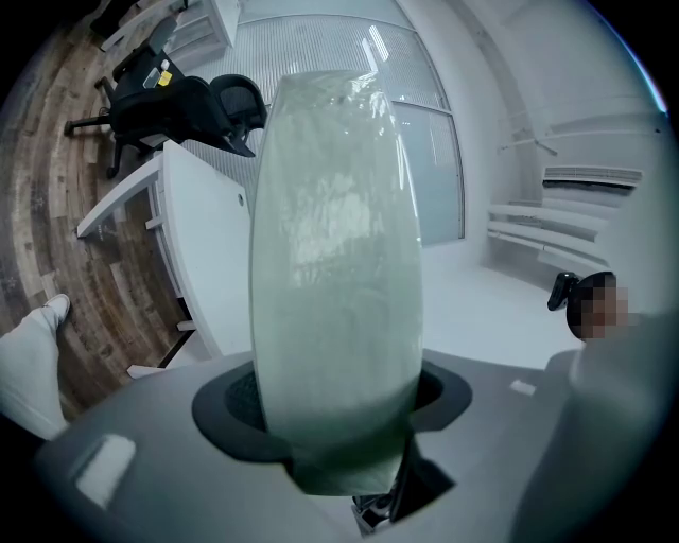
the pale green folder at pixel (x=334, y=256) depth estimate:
2.5 in.
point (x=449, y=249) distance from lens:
47.8 in.
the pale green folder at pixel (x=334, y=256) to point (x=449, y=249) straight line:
59.3 in.
